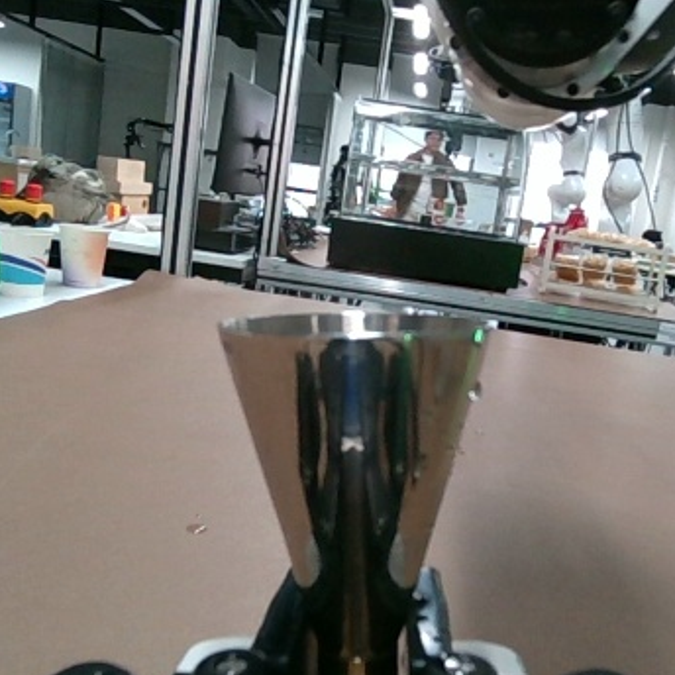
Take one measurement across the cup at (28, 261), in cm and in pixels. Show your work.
Actual size ≈ 5.7 cm
Edge pixels: (0, 259), (47, 263)
Size in pixels = sqrt((47 - 0)^2 + (263 - 259)^2) = 47 px
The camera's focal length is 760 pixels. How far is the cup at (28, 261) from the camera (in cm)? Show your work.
Distance from the camera = focal length * actual size / size in pixels = 760 * 5.7 / 47 = 92.2 cm
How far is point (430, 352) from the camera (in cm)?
11.2
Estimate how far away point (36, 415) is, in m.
0.53
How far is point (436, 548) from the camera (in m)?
0.42
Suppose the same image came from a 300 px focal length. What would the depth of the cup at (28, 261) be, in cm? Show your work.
Distance from the camera = focal length * actual size / size in pixels = 300 * 5.7 / 47 = 36.4 cm
